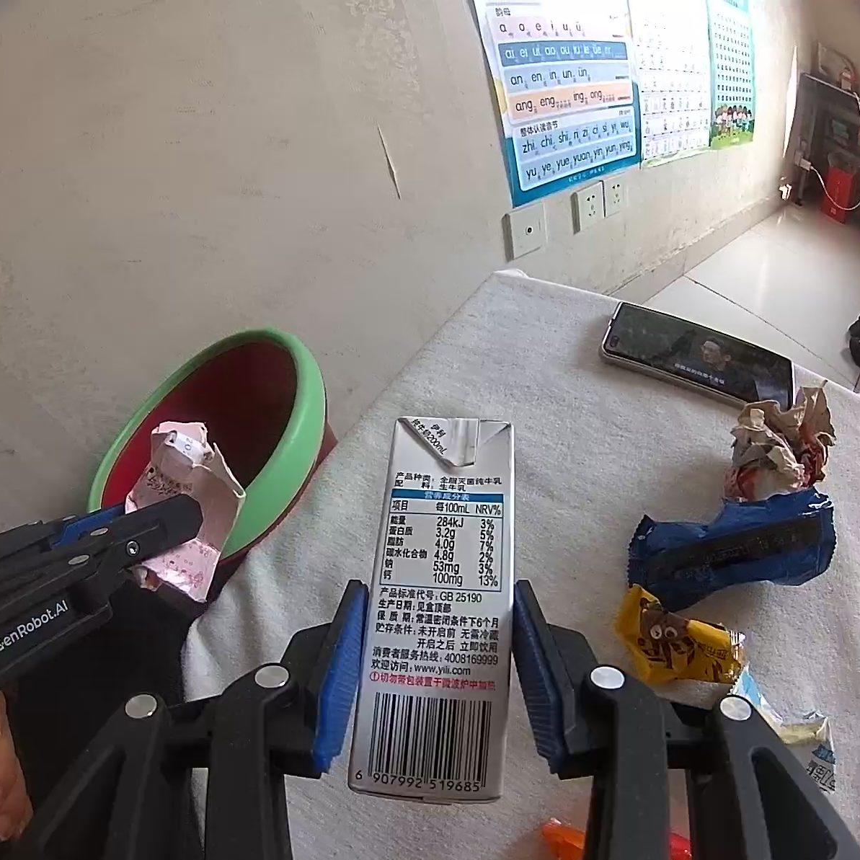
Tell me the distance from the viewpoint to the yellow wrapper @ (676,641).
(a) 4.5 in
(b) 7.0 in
b
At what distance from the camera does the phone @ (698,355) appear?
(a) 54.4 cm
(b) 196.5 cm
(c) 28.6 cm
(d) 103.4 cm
c
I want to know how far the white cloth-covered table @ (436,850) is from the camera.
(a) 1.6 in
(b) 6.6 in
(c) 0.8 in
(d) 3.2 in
b
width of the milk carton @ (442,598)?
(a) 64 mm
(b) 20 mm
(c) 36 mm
c
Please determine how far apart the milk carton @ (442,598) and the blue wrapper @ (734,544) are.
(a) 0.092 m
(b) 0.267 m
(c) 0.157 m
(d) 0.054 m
c
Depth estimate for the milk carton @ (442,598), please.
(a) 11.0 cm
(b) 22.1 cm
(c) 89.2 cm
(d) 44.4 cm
a
